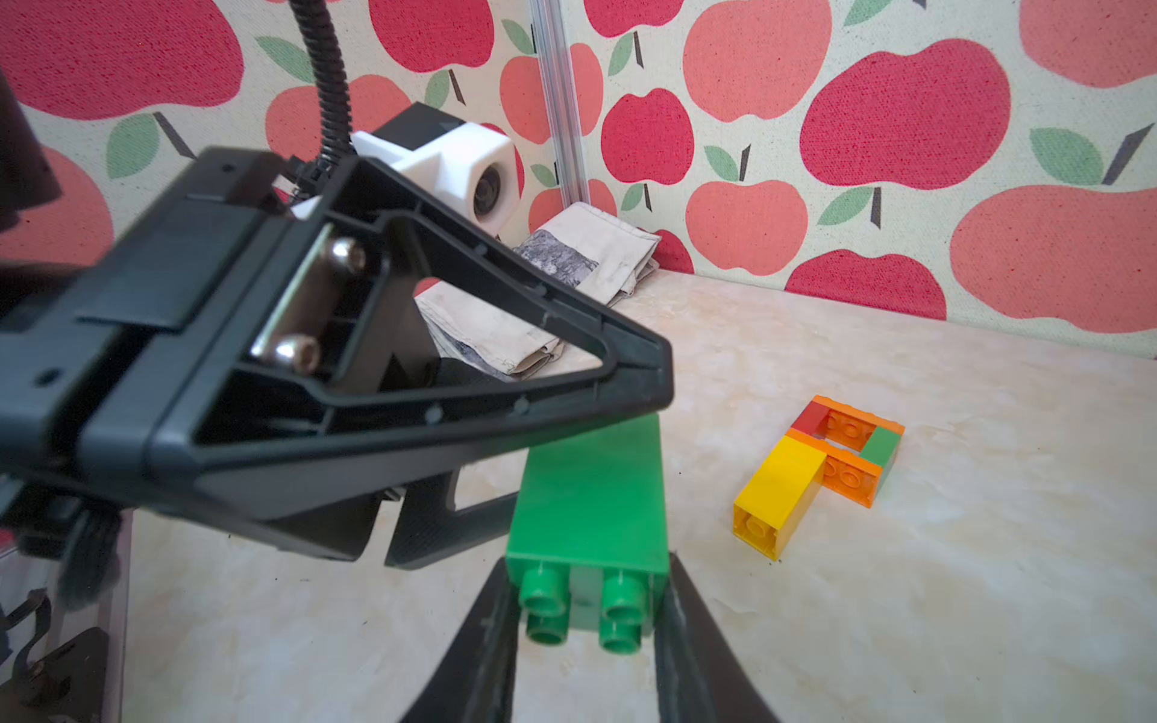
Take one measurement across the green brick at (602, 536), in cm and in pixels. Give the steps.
Physical size ≈ 3.3 cm
Edges: (508, 543), (666, 532)
Apparent size = sqrt((666 - 508)^2 + (543 - 532)^2) = 158 px
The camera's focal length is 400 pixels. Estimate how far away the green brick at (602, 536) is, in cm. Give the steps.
Depth = focal length * physical size / apparent size = 400 * 3.3 / 158 = 8.4 cm
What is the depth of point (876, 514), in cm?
29.2
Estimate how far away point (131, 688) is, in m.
0.277
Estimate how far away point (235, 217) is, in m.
0.080
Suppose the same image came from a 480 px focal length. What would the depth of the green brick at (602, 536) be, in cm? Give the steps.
Depth = focal length * physical size / apparent size = 480 * 3.3 / 158 = 10.0 cm
